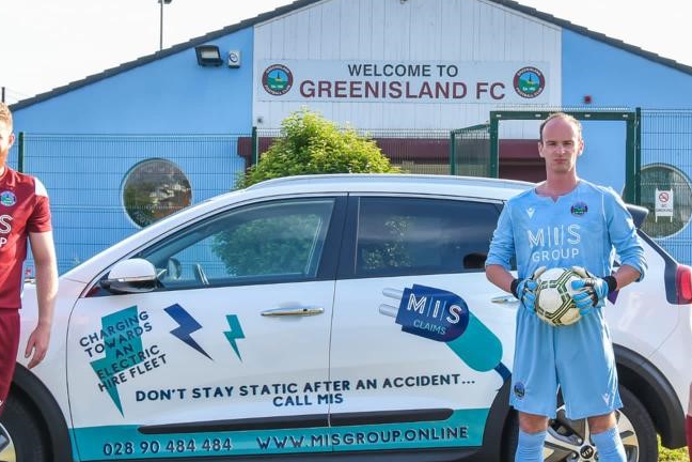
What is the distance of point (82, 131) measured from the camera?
58.8 feet

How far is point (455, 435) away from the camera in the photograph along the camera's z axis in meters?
4.56

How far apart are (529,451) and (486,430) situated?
40cm

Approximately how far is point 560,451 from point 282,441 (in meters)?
1.33

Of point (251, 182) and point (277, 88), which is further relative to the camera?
point (277, 88)

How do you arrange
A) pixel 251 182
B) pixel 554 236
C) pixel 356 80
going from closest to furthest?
pixel 554 236, pixel 251 182, pixel 356 80

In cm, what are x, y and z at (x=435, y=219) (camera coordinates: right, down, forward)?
(45, -6, 480)

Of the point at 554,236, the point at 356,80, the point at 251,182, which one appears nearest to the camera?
the point at 554,236

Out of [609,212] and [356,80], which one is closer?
[609,212]

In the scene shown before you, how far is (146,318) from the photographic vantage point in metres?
4.49

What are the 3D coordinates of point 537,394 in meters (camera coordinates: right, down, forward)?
(0.81, 0.69, 4.05)

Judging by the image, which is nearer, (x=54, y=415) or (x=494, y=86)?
(x=54, y=415)

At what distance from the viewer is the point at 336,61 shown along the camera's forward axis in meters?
18.3

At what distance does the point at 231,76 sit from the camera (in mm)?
18250

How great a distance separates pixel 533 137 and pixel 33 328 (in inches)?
576

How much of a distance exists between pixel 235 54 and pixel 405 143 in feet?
12.6

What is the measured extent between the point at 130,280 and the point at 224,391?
2.25 ft

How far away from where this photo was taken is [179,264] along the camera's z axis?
4684 millimetres

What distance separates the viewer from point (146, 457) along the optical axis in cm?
446

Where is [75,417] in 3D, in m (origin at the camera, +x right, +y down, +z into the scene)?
(-1.28, 0.88, 4.42)

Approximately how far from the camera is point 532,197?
4.14 metres

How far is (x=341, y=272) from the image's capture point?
4646 mm

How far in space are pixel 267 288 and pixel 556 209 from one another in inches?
55.9
